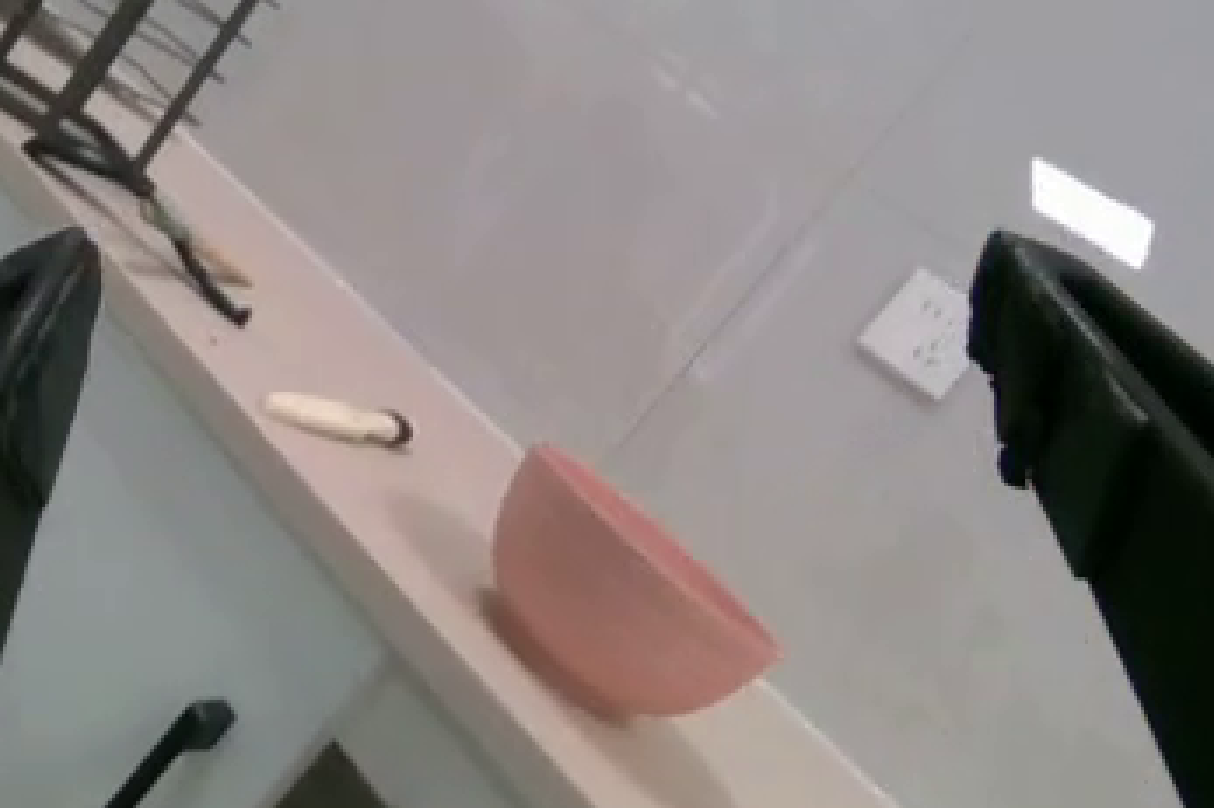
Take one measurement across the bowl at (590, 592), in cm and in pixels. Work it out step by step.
Physical span ~ 11.9 cm
Endpoints: (500, 510), (709, 702)
Span in the image = sqrt((709 - 500)**2 + (702 - 510)**2) = 284 px
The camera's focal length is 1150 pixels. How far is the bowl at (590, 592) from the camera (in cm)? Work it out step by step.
Distance from the camera = focal length * physical span / span in the image = 1150 * 11.9 / 284 = 48.2 cm
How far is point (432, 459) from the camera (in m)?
0.734
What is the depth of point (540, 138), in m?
1.136
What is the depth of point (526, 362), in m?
1.090
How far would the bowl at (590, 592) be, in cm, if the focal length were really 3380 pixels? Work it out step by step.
Distance from the camera = focal length * physical span / span in the image = 3380 * 11.9 / 284 = 141.6 cm
